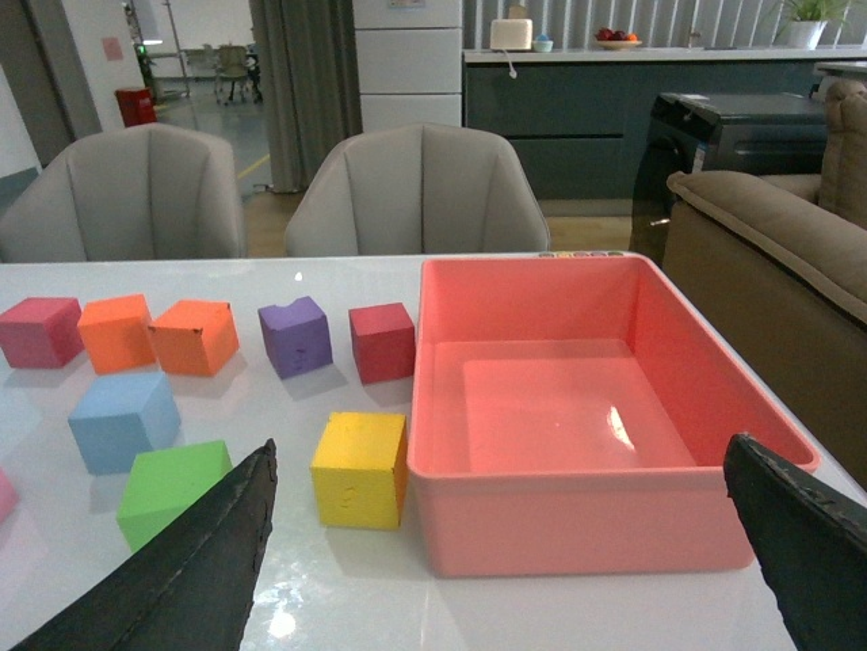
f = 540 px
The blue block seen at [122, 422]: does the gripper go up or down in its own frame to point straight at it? down
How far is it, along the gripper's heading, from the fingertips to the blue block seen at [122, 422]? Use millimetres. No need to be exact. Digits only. 260
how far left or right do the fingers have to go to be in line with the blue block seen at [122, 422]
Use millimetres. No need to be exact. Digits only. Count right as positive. -260
